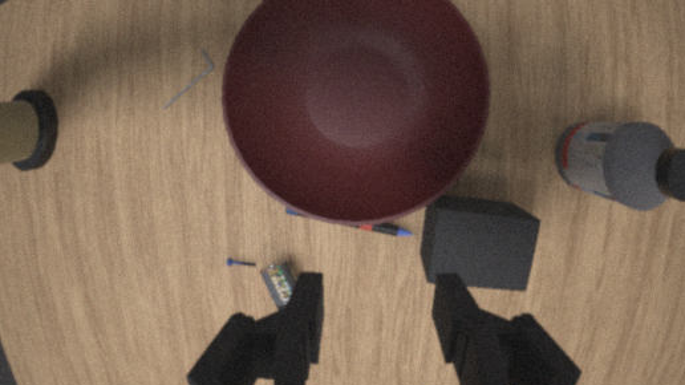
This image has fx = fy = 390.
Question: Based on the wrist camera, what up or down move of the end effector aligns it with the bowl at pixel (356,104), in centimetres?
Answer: up by 5.8 centimeters

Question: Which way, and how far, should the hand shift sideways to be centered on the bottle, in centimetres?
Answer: right by 15.3 centimeters

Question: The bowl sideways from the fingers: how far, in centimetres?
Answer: left by 0.8 centimeters

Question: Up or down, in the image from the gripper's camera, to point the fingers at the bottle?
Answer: up

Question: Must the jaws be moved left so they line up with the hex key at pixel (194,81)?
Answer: yep

